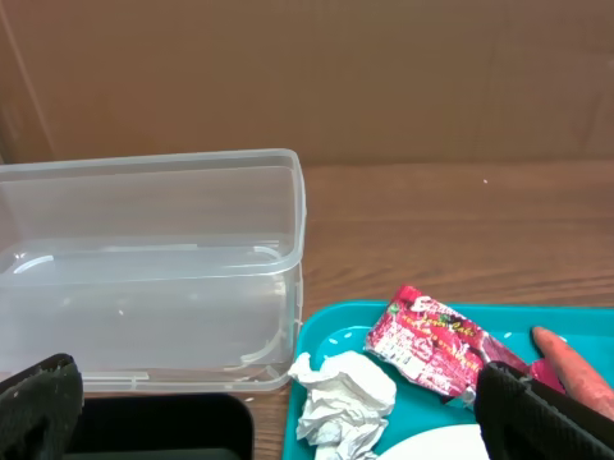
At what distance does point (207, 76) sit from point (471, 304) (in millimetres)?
447

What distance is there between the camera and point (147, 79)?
0.581m

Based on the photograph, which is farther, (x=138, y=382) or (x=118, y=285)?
(x=138, y=382)

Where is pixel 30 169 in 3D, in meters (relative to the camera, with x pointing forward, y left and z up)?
(0.386, 0.270, 0.059)

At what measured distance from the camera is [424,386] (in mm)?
272

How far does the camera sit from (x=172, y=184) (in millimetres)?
396

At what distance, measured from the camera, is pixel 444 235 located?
451 millimetres

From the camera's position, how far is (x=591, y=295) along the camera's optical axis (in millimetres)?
365

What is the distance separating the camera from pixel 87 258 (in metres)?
0.422

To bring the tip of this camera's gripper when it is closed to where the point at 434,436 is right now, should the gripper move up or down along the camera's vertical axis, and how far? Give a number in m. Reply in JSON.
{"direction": "down", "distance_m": 0.079}

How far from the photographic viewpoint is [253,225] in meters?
0.425

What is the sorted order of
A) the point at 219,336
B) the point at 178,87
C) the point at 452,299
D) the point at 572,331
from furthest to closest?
the point at 178,87
the point at 452,299
the point at 572,331
the point at 219,336

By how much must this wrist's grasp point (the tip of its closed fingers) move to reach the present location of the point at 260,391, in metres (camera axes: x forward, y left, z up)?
(0.191, 0.025, -0.078)

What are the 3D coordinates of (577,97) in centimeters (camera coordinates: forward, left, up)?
(56.2, -35.3, 17.3)

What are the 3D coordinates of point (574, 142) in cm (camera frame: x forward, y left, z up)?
(59.4, -36.9, 12.1)

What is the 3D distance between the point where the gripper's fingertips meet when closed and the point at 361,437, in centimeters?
16.3

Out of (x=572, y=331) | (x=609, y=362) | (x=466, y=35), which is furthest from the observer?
(x=466, y=35)

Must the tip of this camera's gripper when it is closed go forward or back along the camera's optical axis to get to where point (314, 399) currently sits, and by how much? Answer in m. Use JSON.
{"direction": "forward", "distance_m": 0.143}

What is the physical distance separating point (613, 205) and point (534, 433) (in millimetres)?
522

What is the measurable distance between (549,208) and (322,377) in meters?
0.379

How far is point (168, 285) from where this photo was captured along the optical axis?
24.3 centimetres

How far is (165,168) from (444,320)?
277 mm

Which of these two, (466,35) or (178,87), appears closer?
(466,35)

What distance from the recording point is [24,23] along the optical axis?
55.5 centimetres

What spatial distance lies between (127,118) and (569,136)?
634mm

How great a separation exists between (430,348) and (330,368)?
0.254 ft

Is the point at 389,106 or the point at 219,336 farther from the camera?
the point at 389,106
